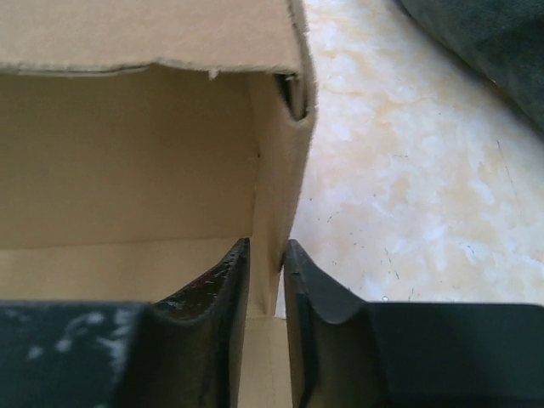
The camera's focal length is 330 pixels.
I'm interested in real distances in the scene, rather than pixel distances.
**Question:** dist the spot at (53,247) to the spot at (81,278)?
**Answer:** 3.4 cm

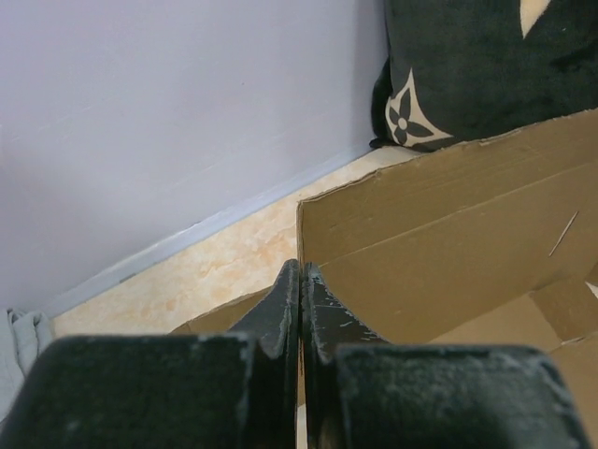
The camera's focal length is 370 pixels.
**Question:** dist the spot at (219,84) to the spot at (39,134)?
**Answer:** 22.5 cm

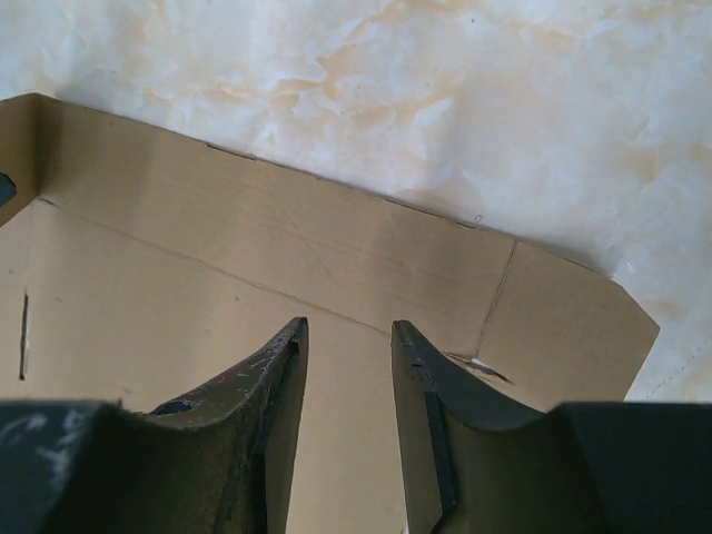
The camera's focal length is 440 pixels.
**Question:** dist the spot at (67,333) to the spot at (477,366)?
**Answer:** 24.2 cm

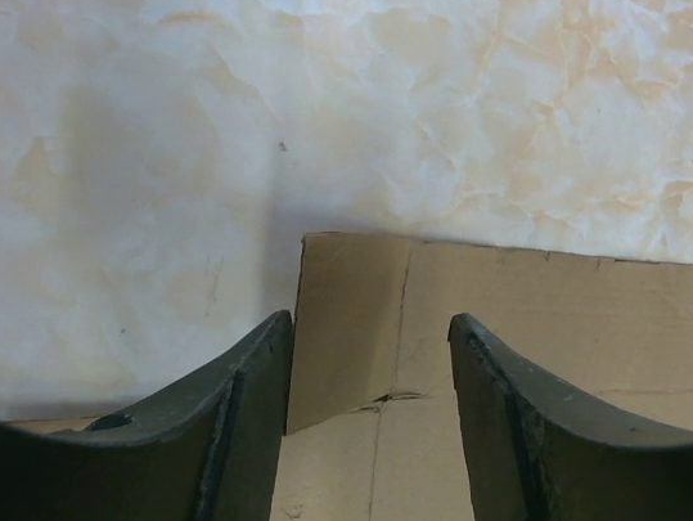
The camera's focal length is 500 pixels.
**Question:** dist the spot at (77,116) to the spot at (491,441)?
**Answer:** 14.7 cm

